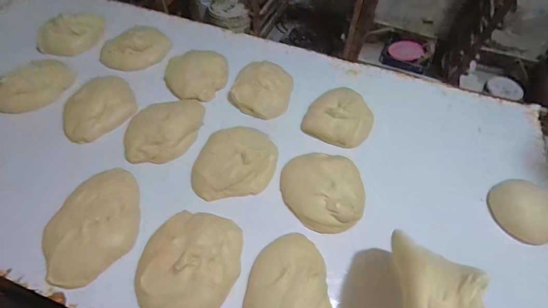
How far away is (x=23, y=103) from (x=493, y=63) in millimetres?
2823

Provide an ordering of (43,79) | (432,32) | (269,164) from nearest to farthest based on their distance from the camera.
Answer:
1. (269,164)
2. (43,79)
3. (432,32)

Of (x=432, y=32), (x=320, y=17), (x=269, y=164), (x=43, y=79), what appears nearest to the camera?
(x=269, y=164)

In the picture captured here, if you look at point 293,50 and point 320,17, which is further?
point 320,17

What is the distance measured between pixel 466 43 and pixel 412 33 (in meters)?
0.593

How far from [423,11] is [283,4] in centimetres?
97.9

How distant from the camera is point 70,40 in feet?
3.318

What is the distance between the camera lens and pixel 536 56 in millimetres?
2071

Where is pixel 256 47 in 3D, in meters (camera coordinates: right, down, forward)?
(-0.066, -0.389, 1.096)

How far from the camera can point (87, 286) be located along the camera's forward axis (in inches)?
25.16

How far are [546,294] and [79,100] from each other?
4.110ft

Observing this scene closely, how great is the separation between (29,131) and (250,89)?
69.9 cm

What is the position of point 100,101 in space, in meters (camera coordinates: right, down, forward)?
(-0.492, -0.148, 0.849)

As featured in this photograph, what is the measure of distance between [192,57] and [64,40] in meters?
0.449

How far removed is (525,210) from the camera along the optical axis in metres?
0.748

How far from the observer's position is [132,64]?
3.302 feet

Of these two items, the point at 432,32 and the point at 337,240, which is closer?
the point at 337,240

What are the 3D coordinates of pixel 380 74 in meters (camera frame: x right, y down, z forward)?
(0.375, -0.281, 1.055)

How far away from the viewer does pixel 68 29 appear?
998mm

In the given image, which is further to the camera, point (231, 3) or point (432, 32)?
point (432, 32)

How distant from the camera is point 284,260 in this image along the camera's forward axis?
639 millimetres

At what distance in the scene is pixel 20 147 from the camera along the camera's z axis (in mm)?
916

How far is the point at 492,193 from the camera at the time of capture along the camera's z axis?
31.43 inches
